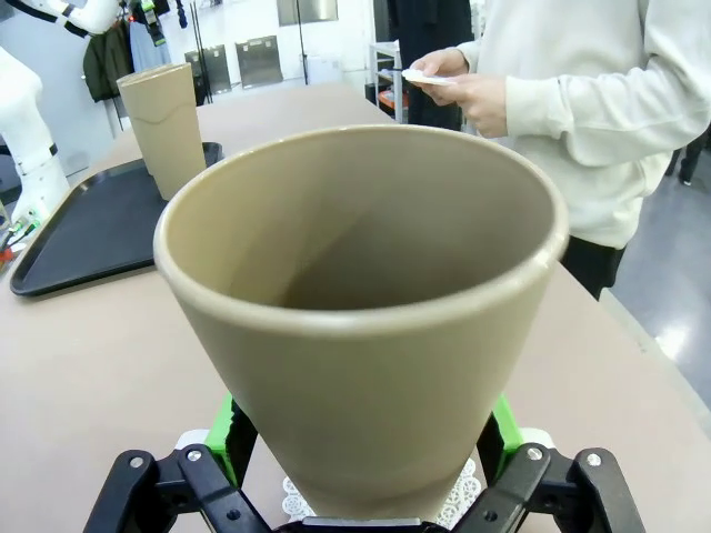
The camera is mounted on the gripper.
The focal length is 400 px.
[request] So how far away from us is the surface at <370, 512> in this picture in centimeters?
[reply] Measured from the camera, the surface at <370, 512> is 10.7 cm away.
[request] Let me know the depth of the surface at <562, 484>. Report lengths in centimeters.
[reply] The surface at <562, 484> sits 8.1 cm from the camera.
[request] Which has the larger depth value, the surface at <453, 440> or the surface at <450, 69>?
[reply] Ranking the surface at <453, 440> and the surface at <450, 69> by depth, the farther comes out as the surface at <450, 69>.
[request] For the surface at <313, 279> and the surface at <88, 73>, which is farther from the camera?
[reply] Of the surface at <313, 279> and the surface at <88, 73>, the one farther from the camera is the surface at <88, 73>.
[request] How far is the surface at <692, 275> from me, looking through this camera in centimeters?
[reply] The picture puts the surface at <692, 275> at a depth of 157.0 cm.
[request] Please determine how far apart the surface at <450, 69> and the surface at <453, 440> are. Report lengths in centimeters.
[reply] Going straight from the surface at <450, 69> to the surface at <453, 440> covers 61.3 cm.
